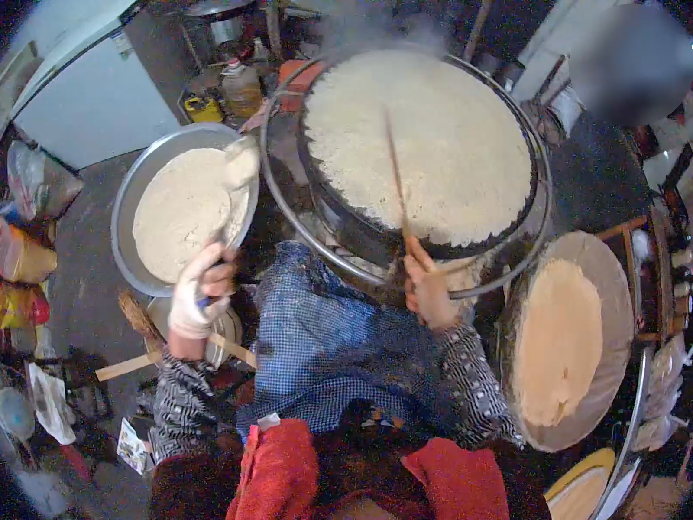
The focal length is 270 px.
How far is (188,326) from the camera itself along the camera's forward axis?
305 mm

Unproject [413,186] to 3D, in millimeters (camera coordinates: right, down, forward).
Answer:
(137, -150, 520)

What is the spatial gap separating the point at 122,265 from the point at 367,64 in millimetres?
913

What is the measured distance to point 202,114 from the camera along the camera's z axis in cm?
97.3

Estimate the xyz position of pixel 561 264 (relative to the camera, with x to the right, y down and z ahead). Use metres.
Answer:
(0.742, 0.019, 0.701)

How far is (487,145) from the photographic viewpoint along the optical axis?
55.6 centimetres

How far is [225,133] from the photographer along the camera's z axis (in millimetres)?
848

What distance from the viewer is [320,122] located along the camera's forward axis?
53.7cm

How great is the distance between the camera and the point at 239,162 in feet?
1.640

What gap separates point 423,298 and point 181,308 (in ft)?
1.218

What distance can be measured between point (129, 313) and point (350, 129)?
72.3 cm

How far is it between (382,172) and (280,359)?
423 millimetres

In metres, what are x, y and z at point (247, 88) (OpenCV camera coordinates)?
(-0.432, -0.734, 0.917)

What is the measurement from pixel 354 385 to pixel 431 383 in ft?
0.438

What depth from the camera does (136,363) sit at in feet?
1.615

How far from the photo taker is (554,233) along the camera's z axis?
610mm

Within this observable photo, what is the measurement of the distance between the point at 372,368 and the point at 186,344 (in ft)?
0.986

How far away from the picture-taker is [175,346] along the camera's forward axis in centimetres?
30.4
